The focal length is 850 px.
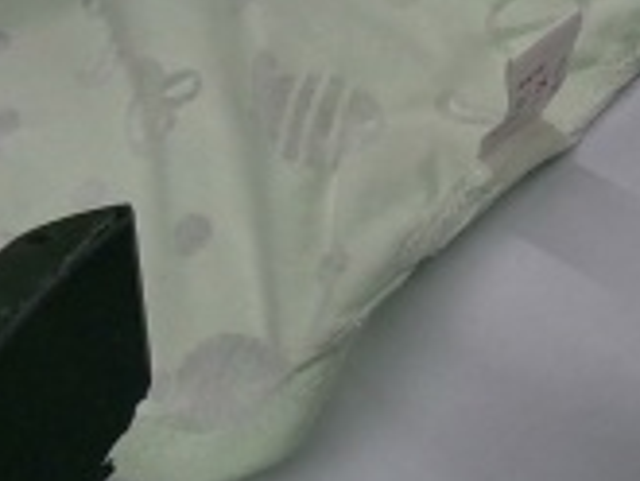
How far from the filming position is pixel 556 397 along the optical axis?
13.7 cm

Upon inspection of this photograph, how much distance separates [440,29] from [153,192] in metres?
0.069

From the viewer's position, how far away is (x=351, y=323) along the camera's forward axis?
140 mm

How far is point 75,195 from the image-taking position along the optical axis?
0.605 ft

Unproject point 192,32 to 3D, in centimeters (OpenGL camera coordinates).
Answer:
(-2.6, 4.4, -18.0)

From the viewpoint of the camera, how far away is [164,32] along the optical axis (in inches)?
7.32

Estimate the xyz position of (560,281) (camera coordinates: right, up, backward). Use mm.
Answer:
(44, -7, -148)

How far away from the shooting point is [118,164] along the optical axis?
0.613ft

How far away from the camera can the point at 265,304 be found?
5.88 inches

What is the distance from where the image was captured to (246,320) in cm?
14.9

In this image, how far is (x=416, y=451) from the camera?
13.8cm

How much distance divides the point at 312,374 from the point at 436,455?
24 mm

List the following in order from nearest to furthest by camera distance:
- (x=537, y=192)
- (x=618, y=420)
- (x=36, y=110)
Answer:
(x=618, y=420) < (x=537, y=192) < (x=36, y=110)

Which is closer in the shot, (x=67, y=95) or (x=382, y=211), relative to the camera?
(x=382, y=211)

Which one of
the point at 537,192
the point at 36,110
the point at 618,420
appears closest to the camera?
the point at 618,420

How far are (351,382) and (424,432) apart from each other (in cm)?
1.6

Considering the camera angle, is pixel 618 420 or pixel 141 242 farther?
pixel 141 242

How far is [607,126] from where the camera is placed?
0.540 ft

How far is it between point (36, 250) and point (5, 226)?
10.5 centimetres

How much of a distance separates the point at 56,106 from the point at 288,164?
0.073m

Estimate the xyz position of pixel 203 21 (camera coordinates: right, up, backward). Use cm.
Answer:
(-2.4, 4.6, -17.9)

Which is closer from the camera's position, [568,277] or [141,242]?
[568,277]
